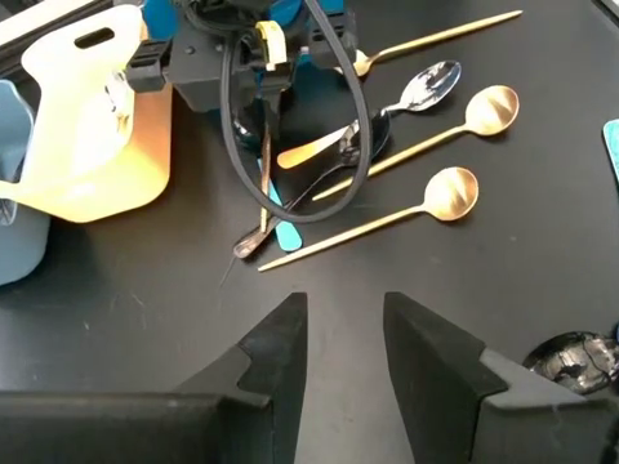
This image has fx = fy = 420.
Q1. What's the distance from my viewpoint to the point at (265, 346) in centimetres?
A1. 7.3 cm

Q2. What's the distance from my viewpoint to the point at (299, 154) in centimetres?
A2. 37.2 cm

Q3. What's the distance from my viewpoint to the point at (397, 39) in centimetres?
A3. 40.2 cm

